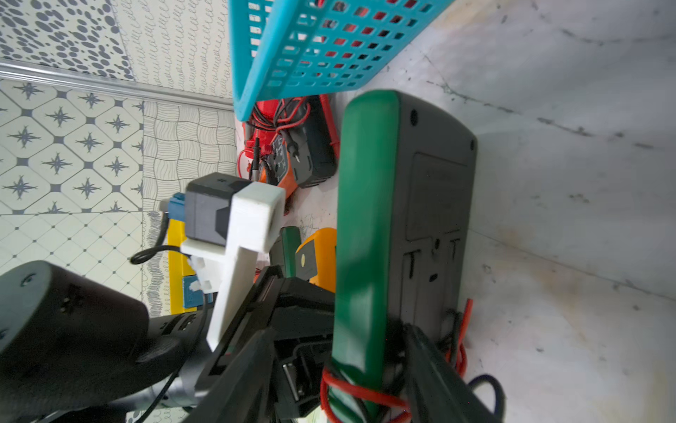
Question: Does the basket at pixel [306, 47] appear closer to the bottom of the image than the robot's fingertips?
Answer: no

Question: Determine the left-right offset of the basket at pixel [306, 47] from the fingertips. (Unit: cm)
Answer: 1.7 to the left

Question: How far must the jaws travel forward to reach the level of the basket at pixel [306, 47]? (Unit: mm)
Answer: 98

